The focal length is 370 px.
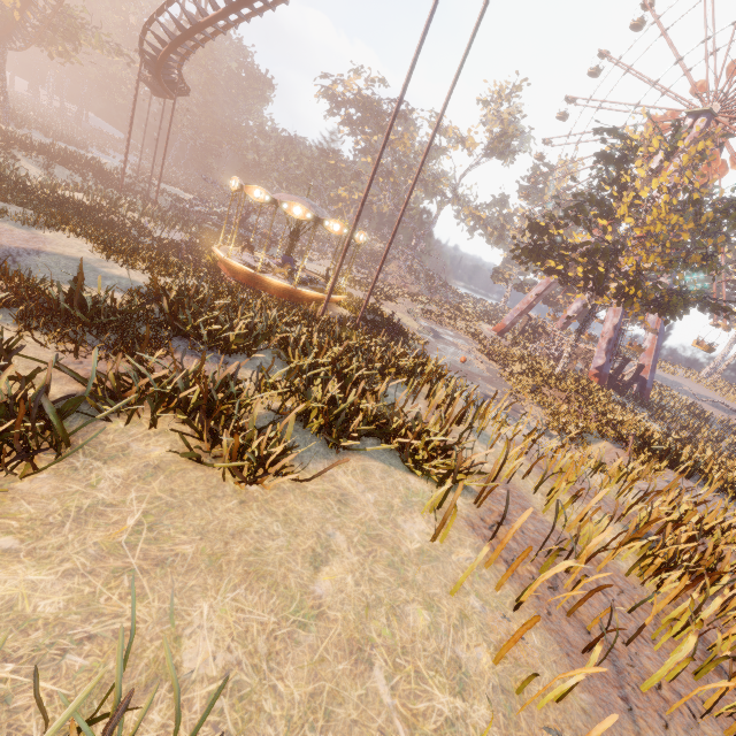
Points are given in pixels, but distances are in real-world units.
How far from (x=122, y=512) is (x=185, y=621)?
1.52 meters

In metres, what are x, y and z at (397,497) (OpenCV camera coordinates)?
(0.52, 2.28, 6.48)

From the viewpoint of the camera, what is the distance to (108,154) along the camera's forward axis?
54969mm

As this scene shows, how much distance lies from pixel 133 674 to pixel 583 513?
7849mm

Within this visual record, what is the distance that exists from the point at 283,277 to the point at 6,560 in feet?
60.8

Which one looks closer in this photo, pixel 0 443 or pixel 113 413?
pixel 0 443

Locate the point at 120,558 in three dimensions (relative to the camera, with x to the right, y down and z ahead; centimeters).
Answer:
(-253, 195, 376)

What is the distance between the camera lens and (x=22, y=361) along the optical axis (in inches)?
231

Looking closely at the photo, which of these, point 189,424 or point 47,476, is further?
point 189,424

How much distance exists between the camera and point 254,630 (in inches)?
143

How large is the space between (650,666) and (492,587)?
2539 millimetres

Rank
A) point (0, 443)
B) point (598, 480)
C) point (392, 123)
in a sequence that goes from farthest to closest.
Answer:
1. point (392, 123)
2. point (598, 480)
3. point (0, 443)

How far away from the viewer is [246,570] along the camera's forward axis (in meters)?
4.17

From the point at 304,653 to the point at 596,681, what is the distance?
3.92m

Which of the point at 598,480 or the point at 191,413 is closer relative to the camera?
the point at 191,413

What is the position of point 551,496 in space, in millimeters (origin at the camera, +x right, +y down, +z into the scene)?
(4322, 3022, 8672)

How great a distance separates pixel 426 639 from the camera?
4270 millimetres

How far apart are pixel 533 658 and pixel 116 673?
4588 mm

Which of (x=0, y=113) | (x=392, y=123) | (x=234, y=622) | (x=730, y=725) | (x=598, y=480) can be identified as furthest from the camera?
(x=0, y=113)

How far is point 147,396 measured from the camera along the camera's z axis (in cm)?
545

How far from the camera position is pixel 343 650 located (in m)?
3.80

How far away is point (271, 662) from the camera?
3.45 meters

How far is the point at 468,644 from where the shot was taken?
4.44 m
